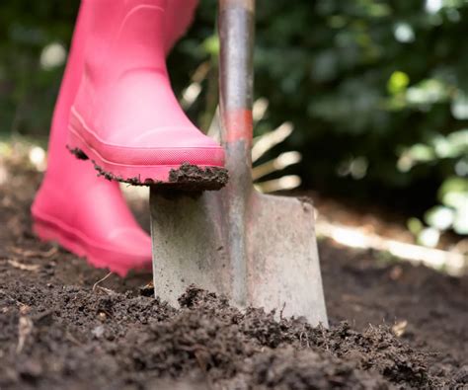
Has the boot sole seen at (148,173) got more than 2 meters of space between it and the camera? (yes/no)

no

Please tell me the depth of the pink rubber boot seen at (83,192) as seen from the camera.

~132.3 centimeters

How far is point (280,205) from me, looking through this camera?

~121.1 centimeters

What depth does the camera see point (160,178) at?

~104.2 centimeters

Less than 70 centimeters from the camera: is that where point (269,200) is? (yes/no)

no

